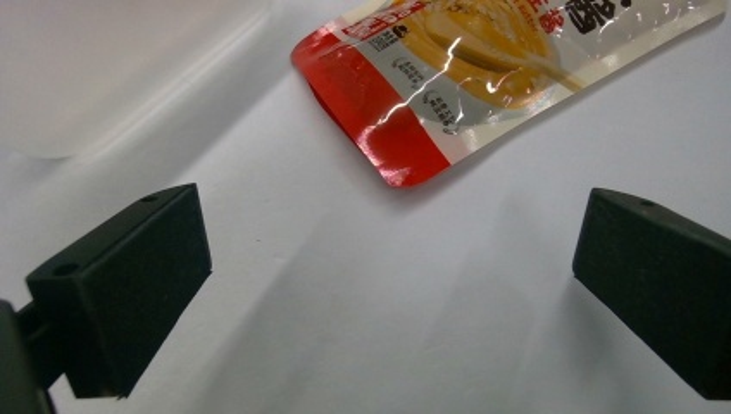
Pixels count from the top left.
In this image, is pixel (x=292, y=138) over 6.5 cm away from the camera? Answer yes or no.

yes

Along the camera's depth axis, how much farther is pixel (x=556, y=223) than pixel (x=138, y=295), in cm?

5.5

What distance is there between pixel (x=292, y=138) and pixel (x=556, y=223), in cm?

9.9

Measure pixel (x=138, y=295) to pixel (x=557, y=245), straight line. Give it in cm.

11.3

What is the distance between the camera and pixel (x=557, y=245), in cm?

11.7

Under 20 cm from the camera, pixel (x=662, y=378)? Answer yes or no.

yes

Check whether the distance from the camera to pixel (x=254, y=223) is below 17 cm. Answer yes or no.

yes

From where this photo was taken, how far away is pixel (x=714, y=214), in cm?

11.6

